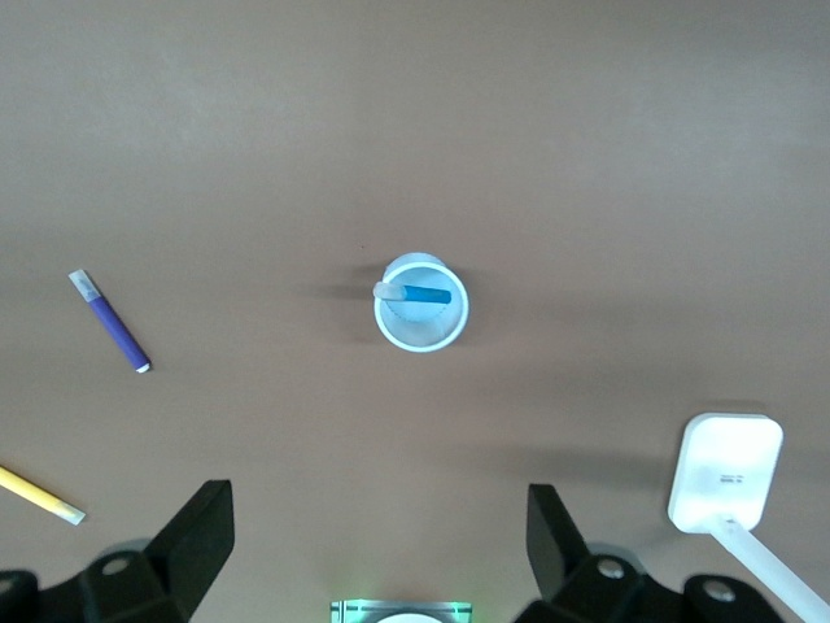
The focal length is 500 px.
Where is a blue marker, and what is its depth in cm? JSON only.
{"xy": [94, 297], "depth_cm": 55.8}
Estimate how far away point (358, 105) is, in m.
0.527
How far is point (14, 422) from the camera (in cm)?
60.2
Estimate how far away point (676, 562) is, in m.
0.691
